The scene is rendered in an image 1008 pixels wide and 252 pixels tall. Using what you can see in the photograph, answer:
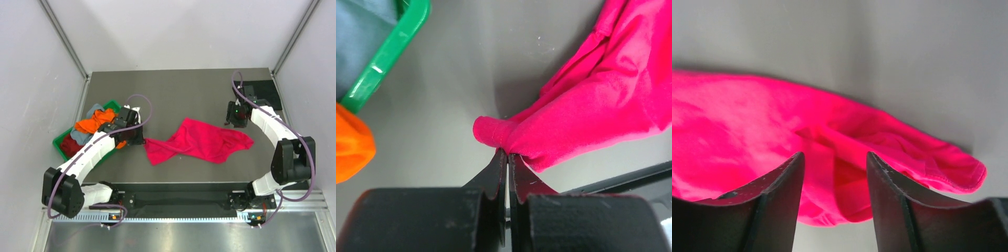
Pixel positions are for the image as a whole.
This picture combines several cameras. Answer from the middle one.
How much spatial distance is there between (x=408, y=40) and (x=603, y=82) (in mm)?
173

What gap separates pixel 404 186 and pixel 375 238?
23.9cm

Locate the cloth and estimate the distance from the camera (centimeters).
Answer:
[588,111], 18.9 centimeters

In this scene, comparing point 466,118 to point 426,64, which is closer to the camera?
point 426,64

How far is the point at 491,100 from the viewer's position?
0.23 metres

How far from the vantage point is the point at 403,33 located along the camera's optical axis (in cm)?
12.8

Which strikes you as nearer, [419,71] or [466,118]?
[419,71]

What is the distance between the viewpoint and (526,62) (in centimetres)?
22.2

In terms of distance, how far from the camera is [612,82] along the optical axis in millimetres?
202

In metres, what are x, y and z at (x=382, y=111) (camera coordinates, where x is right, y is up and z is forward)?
(-0.123, 0.015, 0.200)

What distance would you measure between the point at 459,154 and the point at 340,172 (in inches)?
4.80

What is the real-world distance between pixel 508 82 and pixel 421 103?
0.09 metres

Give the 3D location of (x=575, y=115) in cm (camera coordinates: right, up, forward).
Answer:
(6.2, 1.0, 18.3)

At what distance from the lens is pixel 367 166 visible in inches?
8.60

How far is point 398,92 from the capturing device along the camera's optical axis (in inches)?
7.80

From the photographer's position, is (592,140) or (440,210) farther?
(592,140)

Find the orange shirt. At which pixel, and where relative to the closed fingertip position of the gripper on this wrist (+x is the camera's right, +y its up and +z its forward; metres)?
[352,147], offset (-0.097, 0.006, -0.023)

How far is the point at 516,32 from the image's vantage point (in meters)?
0.21

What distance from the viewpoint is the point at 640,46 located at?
0.20 meters
